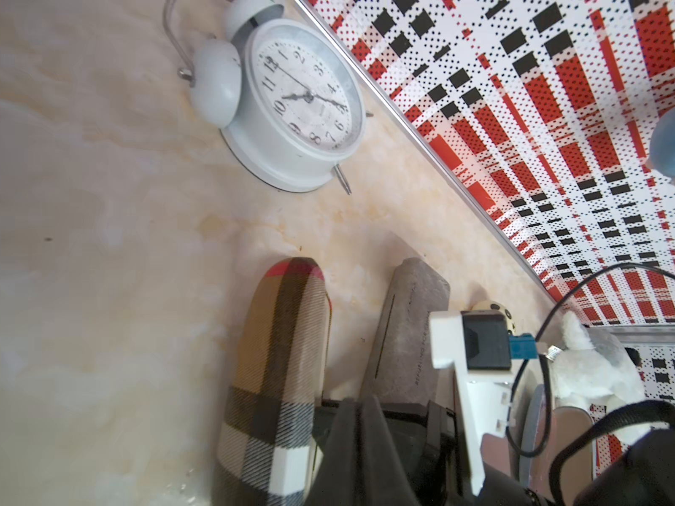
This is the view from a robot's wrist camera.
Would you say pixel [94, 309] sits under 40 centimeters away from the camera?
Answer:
yes
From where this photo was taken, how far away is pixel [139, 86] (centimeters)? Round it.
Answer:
19 centimeters
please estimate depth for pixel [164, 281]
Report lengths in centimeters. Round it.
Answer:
18 centimeters
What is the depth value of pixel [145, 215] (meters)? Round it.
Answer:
0.18 meters
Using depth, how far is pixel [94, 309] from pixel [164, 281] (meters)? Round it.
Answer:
0.03 meters
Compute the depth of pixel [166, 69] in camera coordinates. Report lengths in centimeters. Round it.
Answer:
21 centimeters
